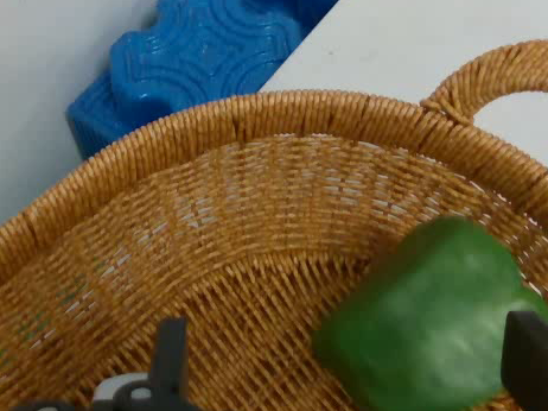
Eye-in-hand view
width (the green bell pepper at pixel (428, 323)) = 3.2 inches
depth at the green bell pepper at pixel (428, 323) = 10.1 inches
